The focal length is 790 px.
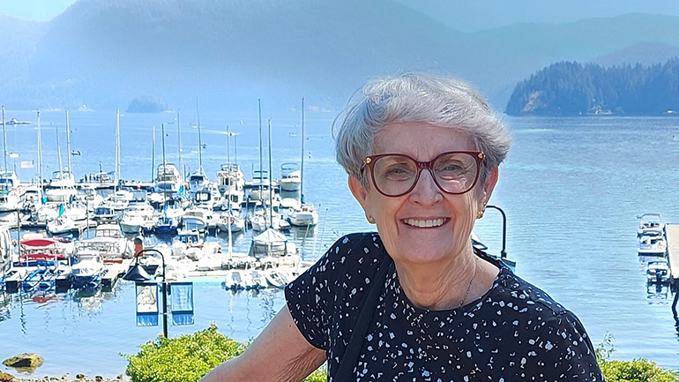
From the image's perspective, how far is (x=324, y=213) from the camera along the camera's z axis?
135 feet

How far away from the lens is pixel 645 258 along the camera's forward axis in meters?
28.9

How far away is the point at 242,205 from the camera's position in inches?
1609

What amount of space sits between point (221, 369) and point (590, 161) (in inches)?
2787

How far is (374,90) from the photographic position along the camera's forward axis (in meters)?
1.33

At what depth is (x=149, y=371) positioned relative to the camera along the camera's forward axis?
5.30m

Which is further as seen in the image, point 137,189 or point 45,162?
point 45,162

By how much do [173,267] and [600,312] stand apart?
12.1 metres

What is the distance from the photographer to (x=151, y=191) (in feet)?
141

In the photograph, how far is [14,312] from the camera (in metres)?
20.9

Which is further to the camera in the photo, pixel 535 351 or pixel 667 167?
pixel 667 167

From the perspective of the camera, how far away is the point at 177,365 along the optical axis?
17.1 ft

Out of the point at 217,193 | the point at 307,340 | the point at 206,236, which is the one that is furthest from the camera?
the point at 217,193

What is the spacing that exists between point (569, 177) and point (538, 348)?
59984 mm

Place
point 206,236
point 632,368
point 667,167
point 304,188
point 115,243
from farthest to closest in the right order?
point 667,167
point 304,188
point 206,236
point 115,243
point 632,368

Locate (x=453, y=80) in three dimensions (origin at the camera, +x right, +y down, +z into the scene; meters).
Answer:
(0.19, -0.18, 1.33)

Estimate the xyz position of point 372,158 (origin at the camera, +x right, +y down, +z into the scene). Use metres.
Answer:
(0.05, -0.05, 1.28)

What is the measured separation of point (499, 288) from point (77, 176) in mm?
67039

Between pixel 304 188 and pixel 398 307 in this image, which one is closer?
pixel 398 307

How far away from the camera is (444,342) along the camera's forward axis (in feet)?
4.09

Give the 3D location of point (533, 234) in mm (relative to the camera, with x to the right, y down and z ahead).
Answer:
(8612, 1914, 35156)

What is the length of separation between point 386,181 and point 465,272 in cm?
20

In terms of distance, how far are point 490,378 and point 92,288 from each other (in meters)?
22.6
